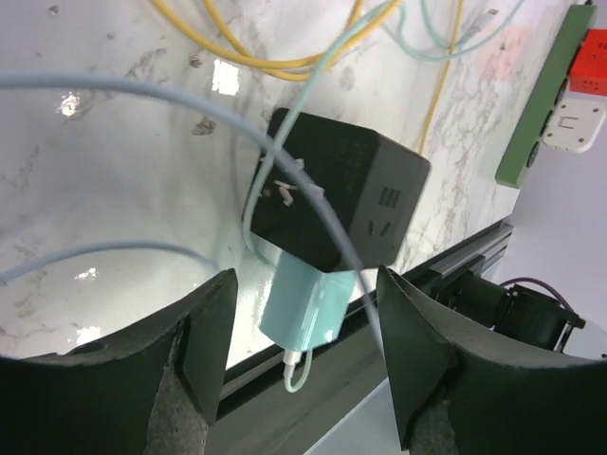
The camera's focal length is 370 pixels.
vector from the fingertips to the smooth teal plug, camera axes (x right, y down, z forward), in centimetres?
(-0.1, 1.7, 2.0)
